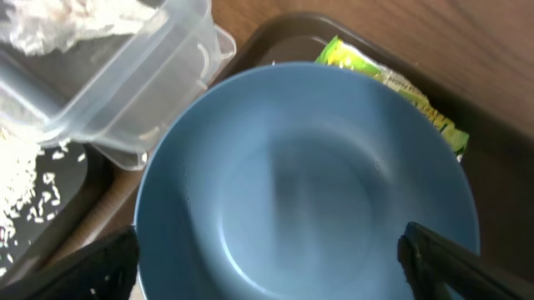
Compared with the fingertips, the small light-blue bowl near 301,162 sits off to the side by 2.9 centimeters to the right.
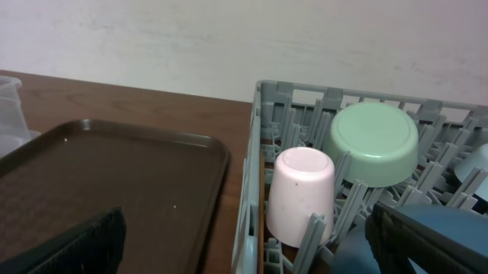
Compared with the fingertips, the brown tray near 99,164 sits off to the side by 21.3 centimeters to the left.
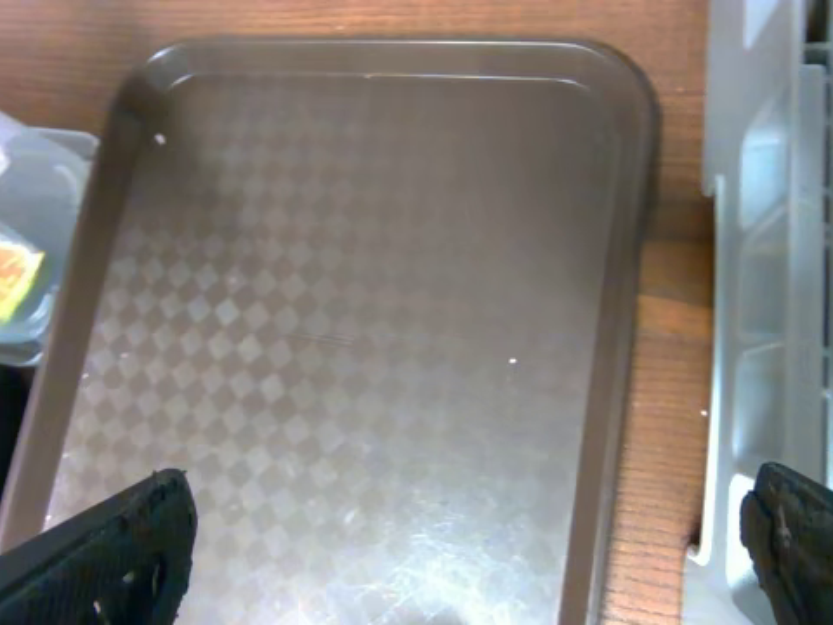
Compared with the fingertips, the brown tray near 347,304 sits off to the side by 5.8 centimeters to the left.
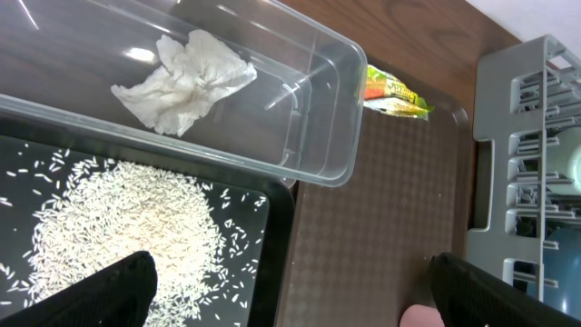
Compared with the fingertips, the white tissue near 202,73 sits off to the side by 8.2 centimeters to the left.
